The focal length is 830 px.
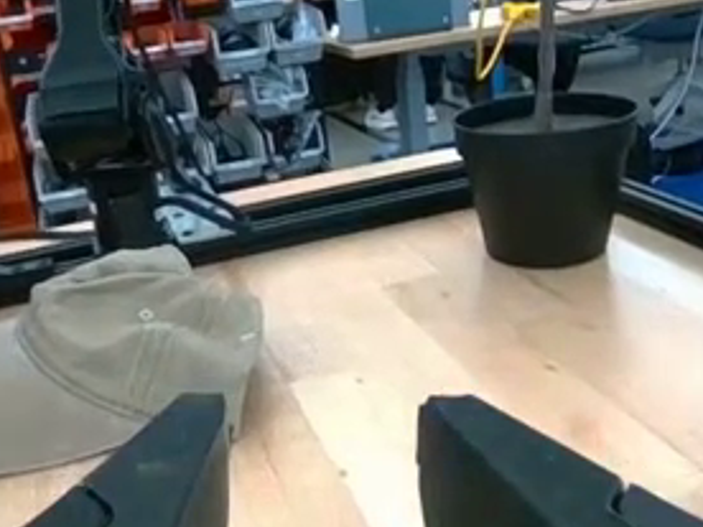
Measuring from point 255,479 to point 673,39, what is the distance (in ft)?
10.340

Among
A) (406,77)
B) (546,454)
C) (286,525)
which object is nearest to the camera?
(546,454)

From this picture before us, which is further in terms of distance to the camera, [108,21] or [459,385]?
[108,21]

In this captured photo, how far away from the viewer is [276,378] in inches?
18.40

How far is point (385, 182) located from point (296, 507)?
1.347ft

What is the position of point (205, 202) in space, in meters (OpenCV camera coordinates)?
(-0.119, -0.049, 0.657)

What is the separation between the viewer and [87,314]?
1.428 ft

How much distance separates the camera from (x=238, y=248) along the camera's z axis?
0.640 metres

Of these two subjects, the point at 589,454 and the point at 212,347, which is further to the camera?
the point at 212,347

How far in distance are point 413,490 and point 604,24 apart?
7.201 ft

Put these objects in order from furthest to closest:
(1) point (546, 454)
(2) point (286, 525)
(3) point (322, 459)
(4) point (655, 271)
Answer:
(4) point (655, 271) → (3) point (322, 459) → (2) point (286, 525) → (1) point (546, 454)

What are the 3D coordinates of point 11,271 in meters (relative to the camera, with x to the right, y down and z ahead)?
(-0.256, 0.006, 0.595)

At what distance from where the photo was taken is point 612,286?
537 mm

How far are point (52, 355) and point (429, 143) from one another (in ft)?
7.460

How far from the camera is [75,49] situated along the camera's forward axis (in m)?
0.571

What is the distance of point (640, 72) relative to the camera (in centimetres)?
362.3

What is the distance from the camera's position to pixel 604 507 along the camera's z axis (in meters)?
0.074

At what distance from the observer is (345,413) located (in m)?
0.426

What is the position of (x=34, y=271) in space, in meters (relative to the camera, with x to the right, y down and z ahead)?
(-0.237, 0.006, 0.592)

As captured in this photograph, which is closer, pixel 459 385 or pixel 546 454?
pixel 546 454

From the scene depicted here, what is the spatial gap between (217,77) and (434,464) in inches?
80.42

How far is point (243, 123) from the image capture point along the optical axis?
211.6 centimetres

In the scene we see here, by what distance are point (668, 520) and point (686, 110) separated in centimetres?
346.1
